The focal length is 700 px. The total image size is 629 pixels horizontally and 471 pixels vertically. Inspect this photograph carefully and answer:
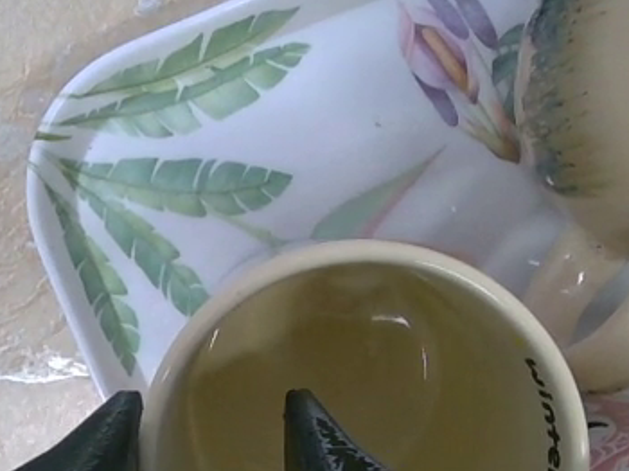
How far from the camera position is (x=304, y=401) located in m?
0.130

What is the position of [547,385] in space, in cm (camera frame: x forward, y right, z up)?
(13.1, 4.2, -2.8)

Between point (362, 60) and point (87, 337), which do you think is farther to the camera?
point (362, 60)

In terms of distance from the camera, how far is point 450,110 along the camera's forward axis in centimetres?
22.2

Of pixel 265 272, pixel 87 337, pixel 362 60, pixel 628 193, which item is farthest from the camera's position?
pixel 362 60

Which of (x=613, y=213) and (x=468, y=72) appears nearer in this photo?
(x=613, y=213)

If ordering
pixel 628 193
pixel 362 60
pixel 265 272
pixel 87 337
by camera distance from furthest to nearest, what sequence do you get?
pixel 362 60
pixel 87 337
pixel 628 193
pixel 265 272

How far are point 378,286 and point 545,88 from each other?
6.0 cm

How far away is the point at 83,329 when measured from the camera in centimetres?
19.8

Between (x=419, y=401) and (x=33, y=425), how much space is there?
12.1cm

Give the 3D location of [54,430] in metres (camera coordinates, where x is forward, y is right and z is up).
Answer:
(0.212, -0.083, -0.062)

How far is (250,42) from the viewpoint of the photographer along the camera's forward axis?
0.214 metres

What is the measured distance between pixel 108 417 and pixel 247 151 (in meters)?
0.115

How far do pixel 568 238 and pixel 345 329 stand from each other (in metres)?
0.062

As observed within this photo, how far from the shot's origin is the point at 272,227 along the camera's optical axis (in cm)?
21.7

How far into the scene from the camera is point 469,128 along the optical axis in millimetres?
223

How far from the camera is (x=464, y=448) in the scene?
6.44 inches

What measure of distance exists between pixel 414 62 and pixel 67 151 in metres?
0.108

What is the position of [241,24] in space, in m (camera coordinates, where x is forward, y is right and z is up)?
(0.207, -0.022, 0.061)

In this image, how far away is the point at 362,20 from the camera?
8.65 inches

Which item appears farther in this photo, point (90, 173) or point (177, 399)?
point (90, 173)

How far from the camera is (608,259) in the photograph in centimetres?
18.5

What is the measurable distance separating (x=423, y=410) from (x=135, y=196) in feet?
0.345
